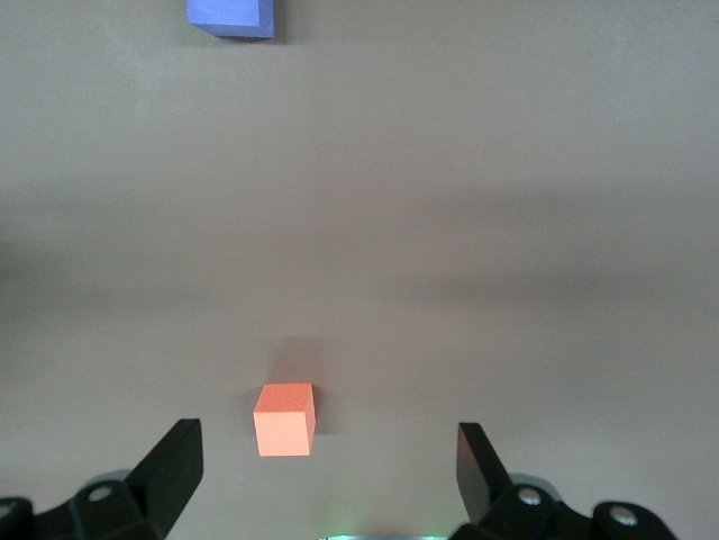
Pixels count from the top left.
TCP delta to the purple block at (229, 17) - 9.8 centimetres to the left, 24.7 centimetres up, 22.7 centimetres forward.
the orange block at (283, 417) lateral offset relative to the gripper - 7.7 centimetres to the left.
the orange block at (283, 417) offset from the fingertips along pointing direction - 32.3 centimetres.
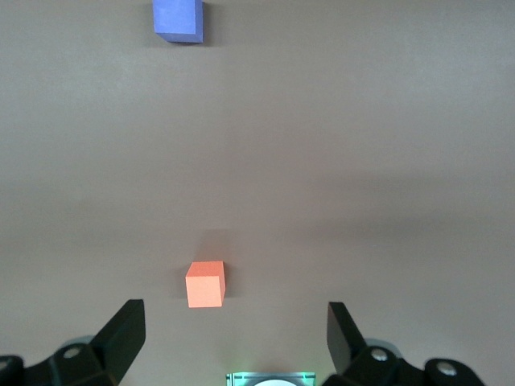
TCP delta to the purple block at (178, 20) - 10.3 centimetres to the left, 27.5 centimetres up, 31.3 centimetres forward.
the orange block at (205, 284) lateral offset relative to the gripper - 8.2 centimetres to the left.
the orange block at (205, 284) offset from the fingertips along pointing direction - 37.8 centimetres.
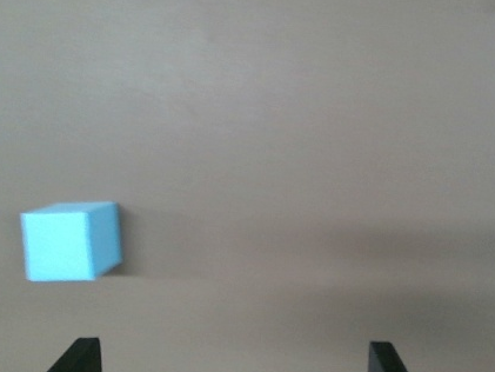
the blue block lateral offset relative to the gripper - 16.0 centimetres to the left.
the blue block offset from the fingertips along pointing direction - 23.0 centimetres.
